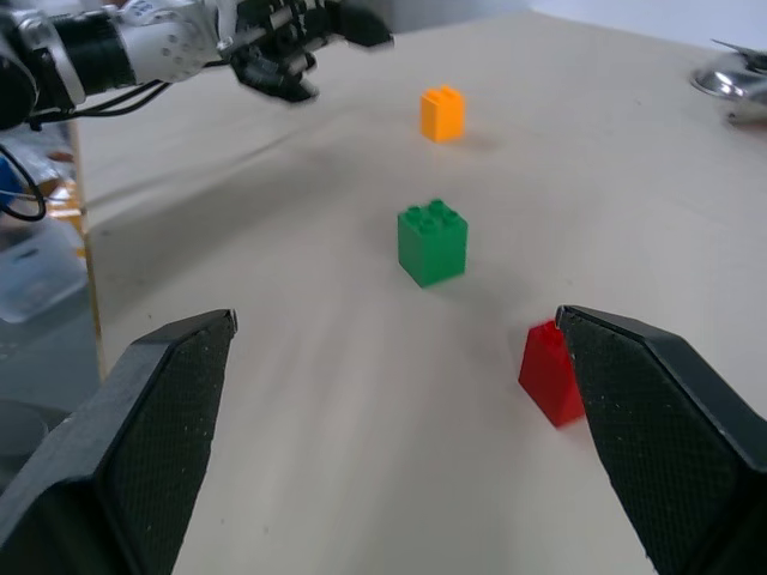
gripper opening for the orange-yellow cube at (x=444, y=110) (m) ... 0.041
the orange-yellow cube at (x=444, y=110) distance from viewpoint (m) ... 0.441
